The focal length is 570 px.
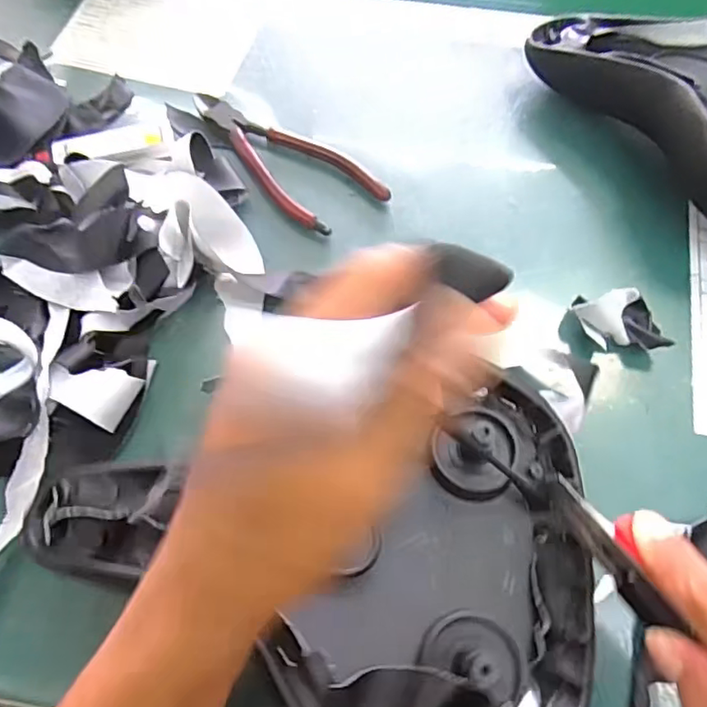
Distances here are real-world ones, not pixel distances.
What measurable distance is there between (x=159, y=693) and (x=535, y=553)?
16.7 cm

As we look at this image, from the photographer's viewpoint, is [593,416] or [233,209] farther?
[233,209]

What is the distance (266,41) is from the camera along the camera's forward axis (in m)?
0.468

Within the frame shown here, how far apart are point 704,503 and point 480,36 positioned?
382 millimetres

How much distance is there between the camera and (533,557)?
255 mm

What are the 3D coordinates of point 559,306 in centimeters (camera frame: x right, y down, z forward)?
(12.9, -2.9, 35.8)

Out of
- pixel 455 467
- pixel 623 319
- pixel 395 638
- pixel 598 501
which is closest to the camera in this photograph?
pixel 395 638

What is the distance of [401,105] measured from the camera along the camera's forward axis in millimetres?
442

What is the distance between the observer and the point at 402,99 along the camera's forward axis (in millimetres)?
443

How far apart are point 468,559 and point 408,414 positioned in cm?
13.3

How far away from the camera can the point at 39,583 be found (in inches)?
11.75

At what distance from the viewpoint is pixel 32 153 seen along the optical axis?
0.398 metres

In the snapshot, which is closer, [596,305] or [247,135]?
[596,305]

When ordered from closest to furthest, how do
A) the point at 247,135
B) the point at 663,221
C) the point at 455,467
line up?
the point at 455,467, the point at 663,221, the point at 247,135

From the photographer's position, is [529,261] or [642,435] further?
[529,261]

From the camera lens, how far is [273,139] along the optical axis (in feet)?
1.375

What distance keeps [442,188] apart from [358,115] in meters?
0.097

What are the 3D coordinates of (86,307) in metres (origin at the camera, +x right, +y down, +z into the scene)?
(-0.154, -0.026, 0.333)

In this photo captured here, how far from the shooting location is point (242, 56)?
1.519ft

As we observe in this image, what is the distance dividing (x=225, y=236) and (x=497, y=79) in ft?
0.828

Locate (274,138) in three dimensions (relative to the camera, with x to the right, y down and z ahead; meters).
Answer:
(-0.057, -0.155, 0.418)

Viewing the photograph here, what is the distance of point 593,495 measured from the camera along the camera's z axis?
0.993 ft

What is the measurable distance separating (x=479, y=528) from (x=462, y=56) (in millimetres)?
374
